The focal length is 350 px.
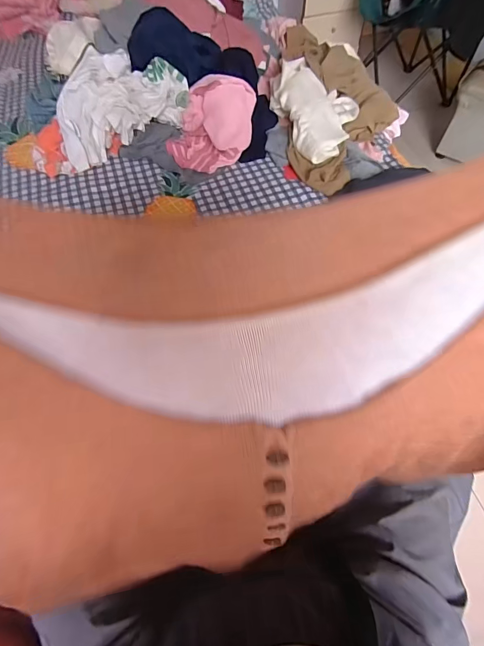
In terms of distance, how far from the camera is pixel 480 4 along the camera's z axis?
142.9 centimetres

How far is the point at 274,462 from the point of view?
172 millimetres

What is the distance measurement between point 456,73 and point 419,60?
0.299 metres

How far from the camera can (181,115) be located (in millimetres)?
860

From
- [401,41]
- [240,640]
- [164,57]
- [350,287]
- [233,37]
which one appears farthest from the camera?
[401,41]

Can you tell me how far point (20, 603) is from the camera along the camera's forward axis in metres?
0.203

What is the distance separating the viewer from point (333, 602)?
0.385m

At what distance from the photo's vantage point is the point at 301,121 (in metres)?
0.826

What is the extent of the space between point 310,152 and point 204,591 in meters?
0.841

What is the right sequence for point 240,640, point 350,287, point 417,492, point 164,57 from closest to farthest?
point 350,287 < point 240,640 < point 417,492 < point 164,57

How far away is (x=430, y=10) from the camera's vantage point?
1.326 m

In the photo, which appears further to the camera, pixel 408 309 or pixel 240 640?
pixel 240 640

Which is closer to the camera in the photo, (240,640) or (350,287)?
(350,287)

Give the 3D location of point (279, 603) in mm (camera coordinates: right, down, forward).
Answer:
(41, 308, 380)

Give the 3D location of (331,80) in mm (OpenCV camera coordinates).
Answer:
(225, -609, 879)

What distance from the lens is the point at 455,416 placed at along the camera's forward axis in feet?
0.641

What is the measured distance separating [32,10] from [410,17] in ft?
4.650

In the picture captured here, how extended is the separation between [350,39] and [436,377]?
2.273 m

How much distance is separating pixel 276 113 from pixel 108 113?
41.3 cm

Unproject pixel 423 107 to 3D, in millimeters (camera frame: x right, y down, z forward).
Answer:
(939, -1113, 1819)

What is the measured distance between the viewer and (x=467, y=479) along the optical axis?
51.0cm

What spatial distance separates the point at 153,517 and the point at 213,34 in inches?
41.63
